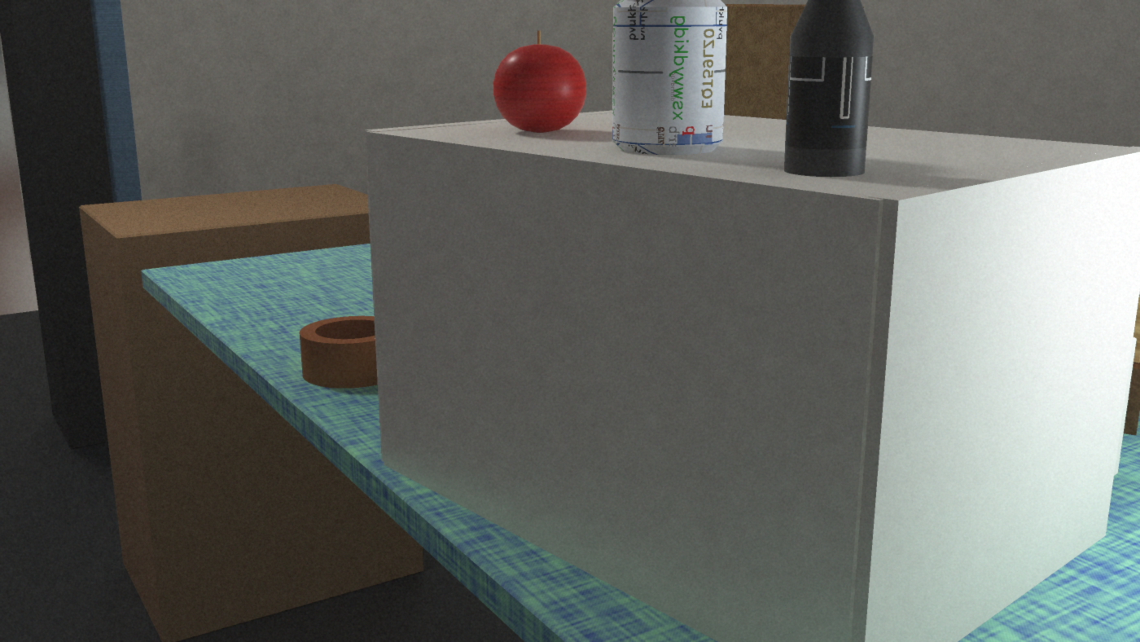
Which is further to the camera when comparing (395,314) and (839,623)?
(395,314)

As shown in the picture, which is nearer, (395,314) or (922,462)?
(922,462)

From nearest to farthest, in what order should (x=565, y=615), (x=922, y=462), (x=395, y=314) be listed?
1. (x=922, y=462)
2. (x=565, y=615)
3. (x=395, y=314)

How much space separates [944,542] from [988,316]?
13.2cm

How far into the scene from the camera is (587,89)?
4.469 metres

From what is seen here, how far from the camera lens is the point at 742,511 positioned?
632 millimetres

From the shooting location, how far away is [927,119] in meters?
4.015

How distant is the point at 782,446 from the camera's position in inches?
23.66

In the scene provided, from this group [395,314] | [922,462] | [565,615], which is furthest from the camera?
[395,314]

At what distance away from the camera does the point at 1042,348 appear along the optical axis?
2.184ft

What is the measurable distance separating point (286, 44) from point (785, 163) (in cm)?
468.7

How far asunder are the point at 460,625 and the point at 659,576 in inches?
67.90

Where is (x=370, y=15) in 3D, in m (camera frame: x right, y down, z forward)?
(-0.864, -1.326, 4.750)

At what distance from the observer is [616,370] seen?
2.266 feet

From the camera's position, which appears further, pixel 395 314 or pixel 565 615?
pixel 395 314

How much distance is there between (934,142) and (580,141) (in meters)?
0.250

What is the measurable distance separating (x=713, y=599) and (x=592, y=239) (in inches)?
9.15

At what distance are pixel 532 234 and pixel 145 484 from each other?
168.4 centimetres

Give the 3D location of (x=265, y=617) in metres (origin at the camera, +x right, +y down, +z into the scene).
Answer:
(-0.657, 0.639, 2.358)

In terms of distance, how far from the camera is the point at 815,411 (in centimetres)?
58.0

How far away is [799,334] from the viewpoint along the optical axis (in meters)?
0.578

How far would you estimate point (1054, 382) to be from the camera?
68.7 cm

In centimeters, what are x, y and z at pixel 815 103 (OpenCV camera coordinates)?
(13.4, -11.8, 59.7)
